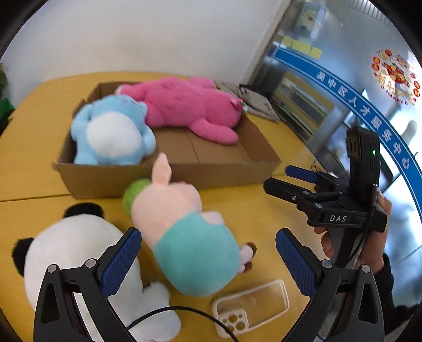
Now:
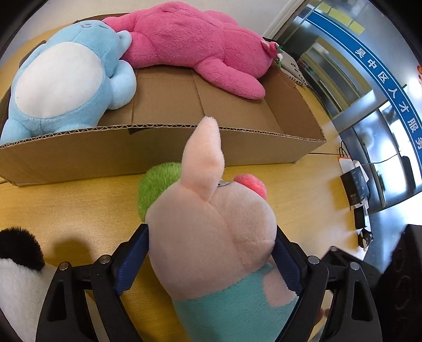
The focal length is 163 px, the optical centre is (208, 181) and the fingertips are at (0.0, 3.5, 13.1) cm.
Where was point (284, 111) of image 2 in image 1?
[253, 148]
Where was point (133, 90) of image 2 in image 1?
[155, 144]
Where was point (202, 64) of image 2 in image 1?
[193, 124]
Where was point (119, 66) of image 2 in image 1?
[145, 129]
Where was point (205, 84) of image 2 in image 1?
[196, 138]
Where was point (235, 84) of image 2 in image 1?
[216, 135]
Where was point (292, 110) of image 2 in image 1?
[257, 147]
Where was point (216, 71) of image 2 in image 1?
[203, 128]
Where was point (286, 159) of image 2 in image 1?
[254, 180]
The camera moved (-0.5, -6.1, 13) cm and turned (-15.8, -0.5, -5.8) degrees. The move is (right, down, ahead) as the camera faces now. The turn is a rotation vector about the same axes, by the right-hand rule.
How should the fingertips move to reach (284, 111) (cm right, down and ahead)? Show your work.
Match in image 1: (253, 148)
Lens distortion: too large to triangulate
Depth by eye ≈ 27.3 cm
Right of the camera ≈ 15.1 cm
Down from the camera ≈ -13.7 cm
From the fingertips = (right, down, depth) - fingertips = (15.1, -13.7, 27.3) - (0.0, 3.5, 13.1) = (15.1, -17.2, 14.2) cm
Would the fingertips close on that exact spot? no
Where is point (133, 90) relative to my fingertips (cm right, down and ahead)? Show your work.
Match in image 1: (155, 144)
Lens distortion: too large to triangulate
Depth by eye ≈ 16.3 cm
Right of the camera ≈ -9.2 cm
Down from the camera ≈ -11.3 cm
From the fingertips = (right, down, depth) - fingertips = (-9.2, -11.3, 16.3) - (0.0, 3.5, 13.1) = (-9.2, -14.8, 3.2) cm
Would the fingertips close on that exact spot? no
